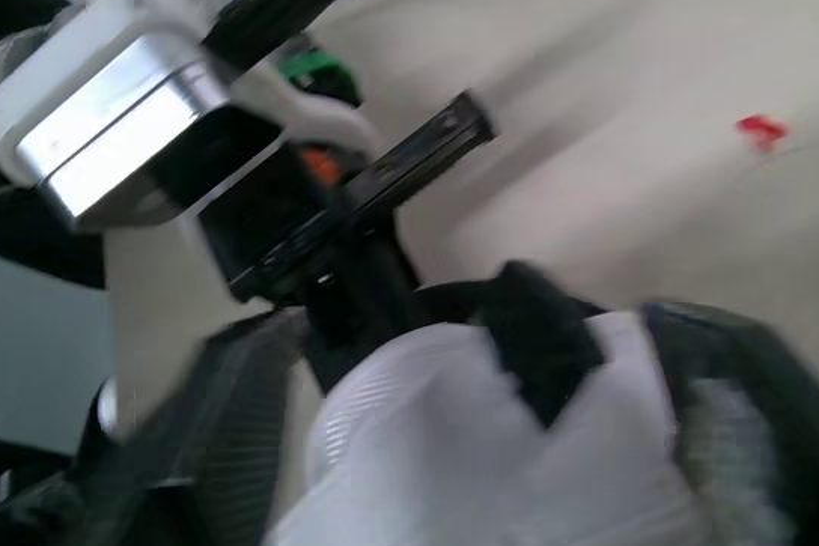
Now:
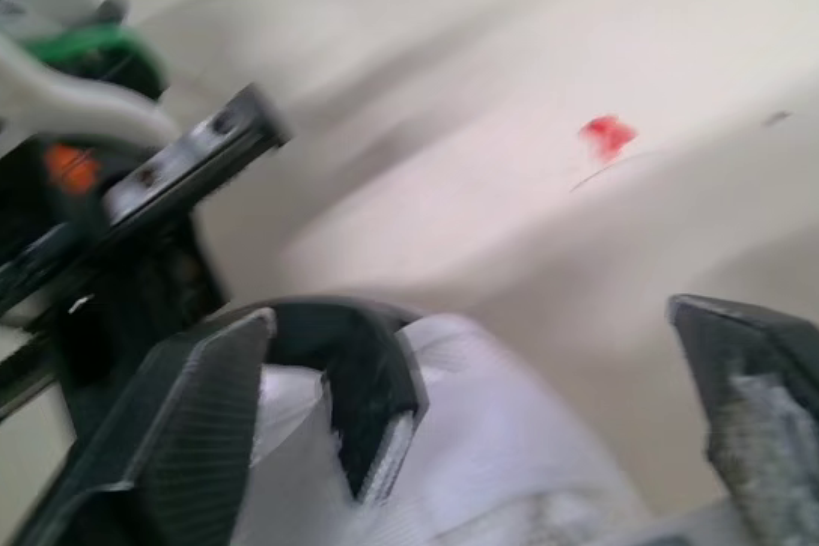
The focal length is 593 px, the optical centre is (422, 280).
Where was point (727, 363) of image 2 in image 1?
on the gripper
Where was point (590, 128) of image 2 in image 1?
[744, 125]
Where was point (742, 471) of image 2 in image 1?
on the gripper
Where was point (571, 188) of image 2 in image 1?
[729, 178]
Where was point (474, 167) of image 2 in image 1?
[631, 161]
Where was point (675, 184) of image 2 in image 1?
out of view
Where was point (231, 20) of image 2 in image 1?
[372, 31]
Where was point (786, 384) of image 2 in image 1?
on the gripper
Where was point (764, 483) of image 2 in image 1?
on the gripper
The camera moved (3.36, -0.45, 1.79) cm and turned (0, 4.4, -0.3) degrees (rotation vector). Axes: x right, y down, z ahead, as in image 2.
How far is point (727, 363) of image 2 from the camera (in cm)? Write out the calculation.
Same point in image 1: it moves with the camera, so can't triangulate
Depth by eye ≈ 8.3 cm
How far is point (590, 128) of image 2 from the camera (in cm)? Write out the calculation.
Same point in image 1: (744, 125)
Lens distortion: small
Without the rotation = (744, 125) rotated by (0, -4.4, 0.3) degrees = (688, 132)
Disparity in x = 688 - 590 = 98 px
Pixels from centre = 688 - 422 = 266 px
Depth = (focal length · move right - pixels from centre · move ahead) / disparity = (593 · 3.36 - 266 · 1.79) / 98 = (1992.48 - 476.14) / 98 = 1516.34 / 98 = 15.5 cm
